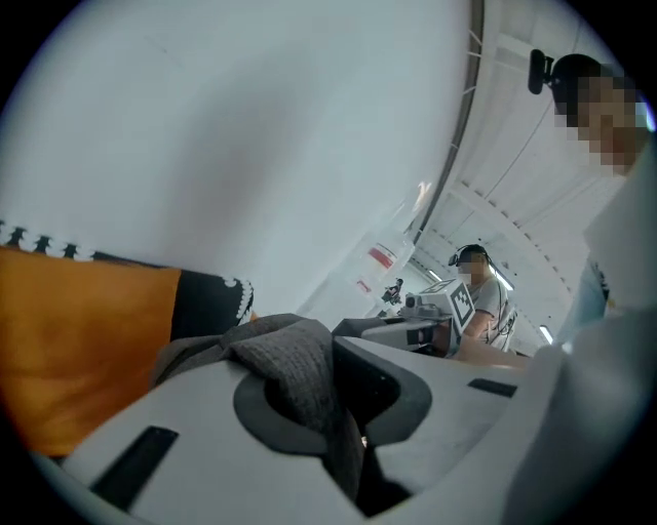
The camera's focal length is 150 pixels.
> What's the camera's distance to the spot at (330, 223)?
713 mm.
> Can you tell how far the spot at (457, 297) is from the camera?
179 mm.
> Depth estimate for the spot at (292, 157), please.
367 mm.
